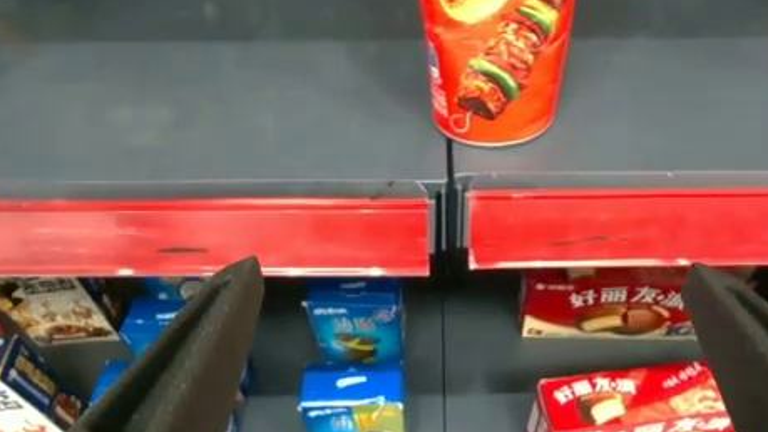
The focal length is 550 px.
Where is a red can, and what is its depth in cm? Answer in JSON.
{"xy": [497, 34], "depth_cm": 26.2}
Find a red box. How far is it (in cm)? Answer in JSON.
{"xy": [643, 414], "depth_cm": 53.5}
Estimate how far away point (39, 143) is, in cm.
30.0
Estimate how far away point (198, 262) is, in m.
0.294
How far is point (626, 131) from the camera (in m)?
0.310
